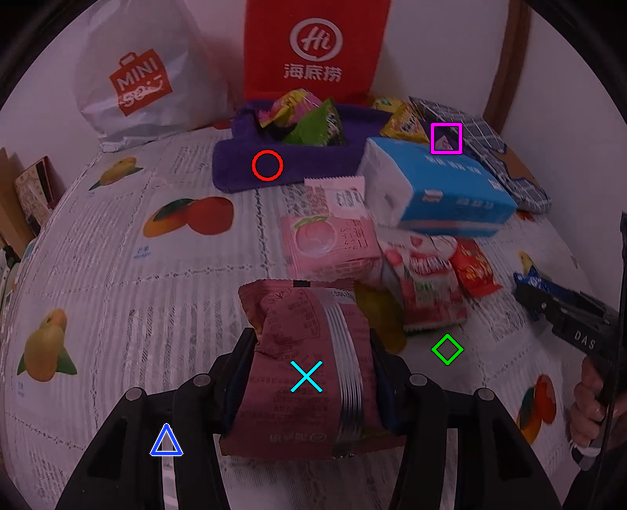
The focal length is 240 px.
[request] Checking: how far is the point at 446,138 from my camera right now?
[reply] 31.9 cm
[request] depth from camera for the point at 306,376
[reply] 7.5 cm
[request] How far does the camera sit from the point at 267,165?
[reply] 19.9 cm
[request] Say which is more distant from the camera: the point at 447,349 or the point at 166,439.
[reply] the point at 447,349
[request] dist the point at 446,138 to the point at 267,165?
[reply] 33.0 cm
